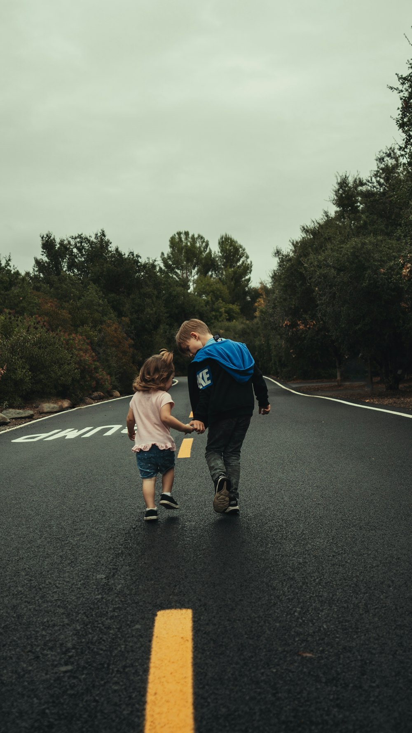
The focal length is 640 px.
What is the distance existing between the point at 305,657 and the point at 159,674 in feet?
2.02

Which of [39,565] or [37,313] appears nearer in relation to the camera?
[39,565]

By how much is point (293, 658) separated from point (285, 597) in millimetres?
691

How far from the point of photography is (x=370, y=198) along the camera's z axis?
89.1 ft

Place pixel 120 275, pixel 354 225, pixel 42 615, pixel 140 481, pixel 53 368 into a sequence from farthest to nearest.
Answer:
pixel 120 275 → pixel 354 225 → pixel 53 368 → pixel 140 481 → pixel 42 615

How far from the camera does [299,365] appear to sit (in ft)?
146

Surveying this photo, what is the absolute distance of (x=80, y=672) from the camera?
8.71ft

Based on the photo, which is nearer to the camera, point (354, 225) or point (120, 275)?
point (354, 225)

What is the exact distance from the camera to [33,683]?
2590 millimetres

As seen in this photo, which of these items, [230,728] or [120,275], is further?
[120,275]

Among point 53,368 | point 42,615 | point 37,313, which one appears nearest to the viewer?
point 42,615

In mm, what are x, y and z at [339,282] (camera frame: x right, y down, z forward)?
(4438, -2770, 21328)

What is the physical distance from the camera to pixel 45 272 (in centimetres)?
6994

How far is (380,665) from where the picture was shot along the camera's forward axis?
260 centimetres

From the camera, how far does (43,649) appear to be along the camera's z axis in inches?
113

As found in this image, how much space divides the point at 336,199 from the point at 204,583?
3500 cm

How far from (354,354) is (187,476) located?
85.7ft

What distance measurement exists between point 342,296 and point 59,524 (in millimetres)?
17829

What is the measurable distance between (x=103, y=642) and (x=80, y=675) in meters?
0.30

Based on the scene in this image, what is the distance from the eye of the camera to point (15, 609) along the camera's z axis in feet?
11.1

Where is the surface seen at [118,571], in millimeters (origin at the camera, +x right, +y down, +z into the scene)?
(-540, 1252, 3941)

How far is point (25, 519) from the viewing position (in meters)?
5.43

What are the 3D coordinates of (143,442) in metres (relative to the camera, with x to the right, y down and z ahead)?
(-0.51, 0.61, 5.19)
